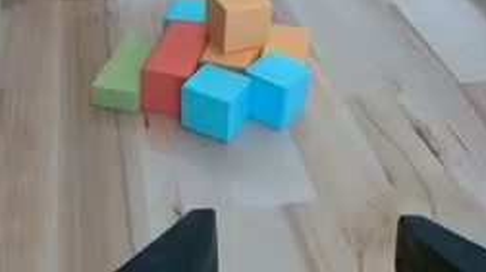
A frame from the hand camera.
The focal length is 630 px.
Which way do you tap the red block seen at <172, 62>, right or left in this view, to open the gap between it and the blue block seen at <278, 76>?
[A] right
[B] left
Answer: B
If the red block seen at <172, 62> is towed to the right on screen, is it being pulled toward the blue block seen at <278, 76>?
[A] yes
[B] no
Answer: A
